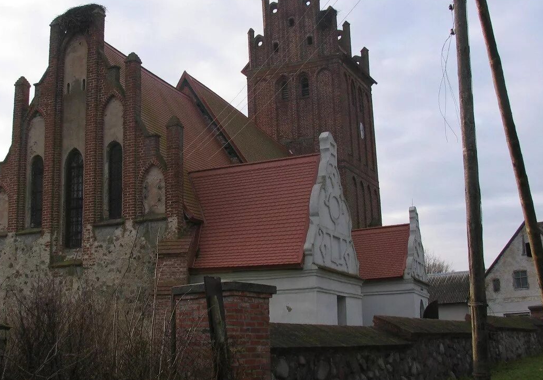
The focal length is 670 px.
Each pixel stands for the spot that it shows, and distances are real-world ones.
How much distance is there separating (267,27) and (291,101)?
4292 mm

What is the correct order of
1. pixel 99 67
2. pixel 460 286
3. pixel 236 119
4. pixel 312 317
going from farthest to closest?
pixel 460 286
pixel 236 119
pixel 99 67
pixel 312 317

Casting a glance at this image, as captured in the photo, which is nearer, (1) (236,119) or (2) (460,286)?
(1) (236,119)

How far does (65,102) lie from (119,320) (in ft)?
48.1

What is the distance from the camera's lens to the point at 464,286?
46370mm

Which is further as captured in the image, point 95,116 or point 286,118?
point 286,118

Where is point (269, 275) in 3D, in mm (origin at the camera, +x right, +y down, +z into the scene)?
(-60, 2151, 16914)

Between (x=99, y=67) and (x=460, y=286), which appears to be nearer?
(x=99, y=67)

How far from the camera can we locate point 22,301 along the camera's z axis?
690 cm

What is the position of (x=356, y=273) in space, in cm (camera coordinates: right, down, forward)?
(254, 248, 2022)

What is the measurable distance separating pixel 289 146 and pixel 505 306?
19.2m

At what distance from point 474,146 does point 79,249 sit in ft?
40.1

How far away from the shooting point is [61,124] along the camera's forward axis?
1999 centimetres

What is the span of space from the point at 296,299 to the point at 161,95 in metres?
9.58

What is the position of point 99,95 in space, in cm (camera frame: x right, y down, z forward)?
(-500, -275, 1947)

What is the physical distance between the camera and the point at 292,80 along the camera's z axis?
35546 mm

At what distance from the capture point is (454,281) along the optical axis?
47.7 m

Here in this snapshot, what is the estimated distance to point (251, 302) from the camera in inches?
299

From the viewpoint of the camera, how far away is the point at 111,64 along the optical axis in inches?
774

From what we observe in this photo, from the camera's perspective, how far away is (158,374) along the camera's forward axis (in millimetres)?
6210

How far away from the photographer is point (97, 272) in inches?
713

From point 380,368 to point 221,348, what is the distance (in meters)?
4.18

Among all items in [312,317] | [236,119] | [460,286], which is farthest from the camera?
[460,286]
